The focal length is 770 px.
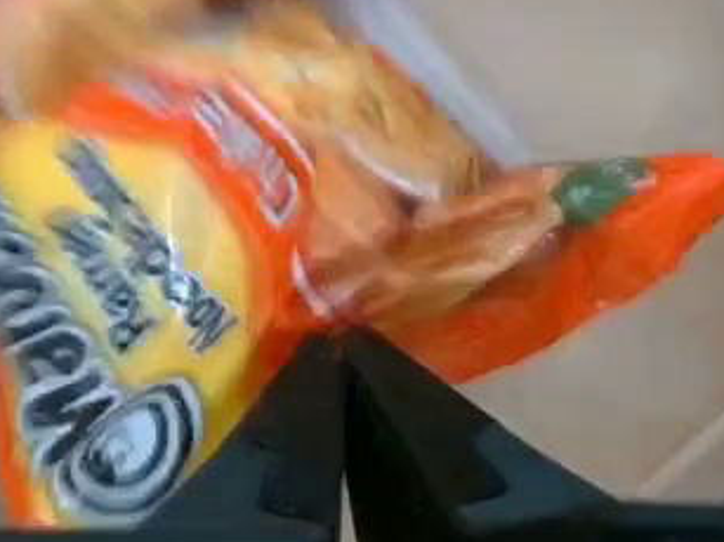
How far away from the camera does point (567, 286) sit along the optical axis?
5.48 inches

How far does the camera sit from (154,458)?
12.9cm

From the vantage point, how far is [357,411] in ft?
0.287

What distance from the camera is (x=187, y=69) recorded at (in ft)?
0.504

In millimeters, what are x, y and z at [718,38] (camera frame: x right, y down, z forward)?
(98, -65, 225)

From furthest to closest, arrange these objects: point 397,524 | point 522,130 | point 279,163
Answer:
point 522,130
point 279,163
point 397,524

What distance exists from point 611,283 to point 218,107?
8.0cm

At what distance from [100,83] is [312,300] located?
6.3 cm

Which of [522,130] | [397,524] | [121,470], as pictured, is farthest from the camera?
[522,130]

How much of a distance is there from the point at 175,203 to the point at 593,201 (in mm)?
75

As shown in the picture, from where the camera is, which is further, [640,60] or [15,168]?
[640,60]

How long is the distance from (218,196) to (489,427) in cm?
8.3

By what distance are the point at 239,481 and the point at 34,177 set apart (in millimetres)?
98

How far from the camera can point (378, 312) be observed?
5.39 inches

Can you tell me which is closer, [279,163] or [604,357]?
[279,163]

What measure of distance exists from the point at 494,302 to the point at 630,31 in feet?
0.403

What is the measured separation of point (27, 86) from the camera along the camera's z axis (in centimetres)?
14.8

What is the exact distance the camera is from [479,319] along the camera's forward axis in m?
0.139

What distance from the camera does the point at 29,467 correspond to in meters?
0.124

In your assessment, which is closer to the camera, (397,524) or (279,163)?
(397,524)

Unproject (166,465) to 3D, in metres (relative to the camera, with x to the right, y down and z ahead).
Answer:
(-0.033, 0.033, 0.128)

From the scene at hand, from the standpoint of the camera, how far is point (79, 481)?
0.409 feet

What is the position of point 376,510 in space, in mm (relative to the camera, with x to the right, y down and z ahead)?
(1, 25, 83)
